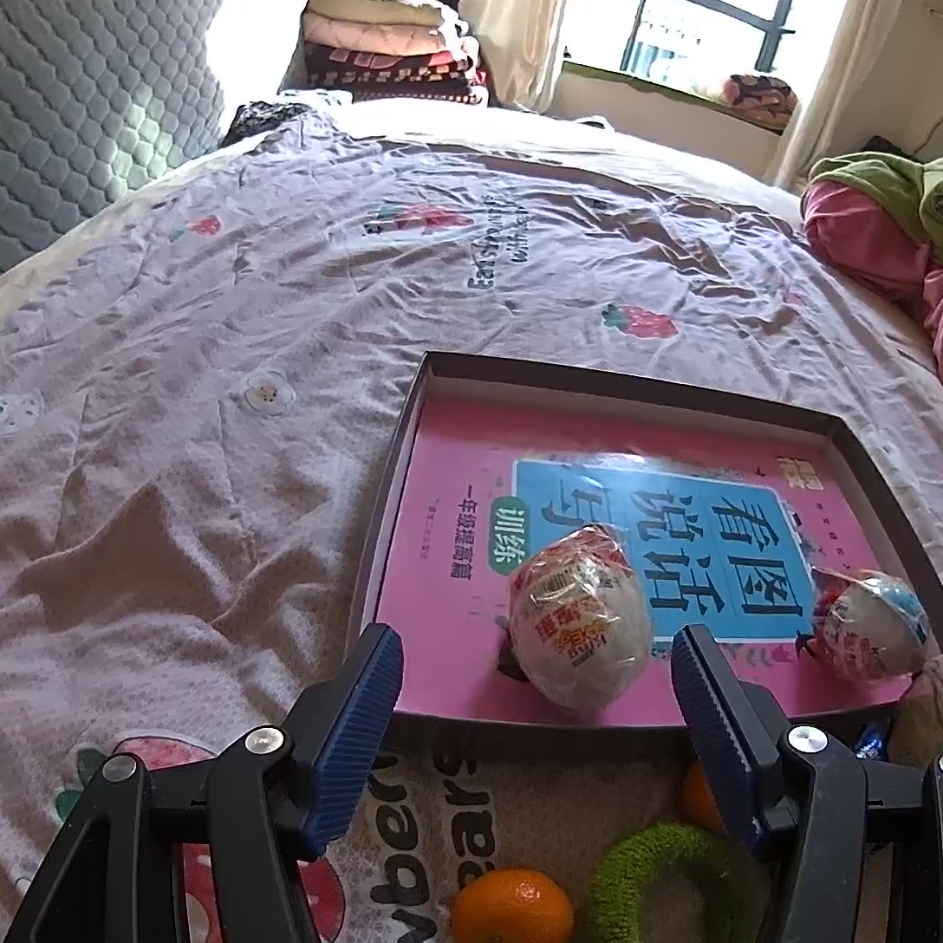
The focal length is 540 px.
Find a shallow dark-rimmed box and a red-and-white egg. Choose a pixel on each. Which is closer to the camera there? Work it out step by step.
Shallow dark-rimmed box: at (621, 386), depth ≈ 34.1 cm
Red-and-white egg: at (582, 638), depth ≈ 17.3 cm
Comparison: 17.3 < 34.1
Closer: red-and-white egg
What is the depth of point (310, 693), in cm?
8.6
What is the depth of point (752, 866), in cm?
15.5
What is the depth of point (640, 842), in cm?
15.4
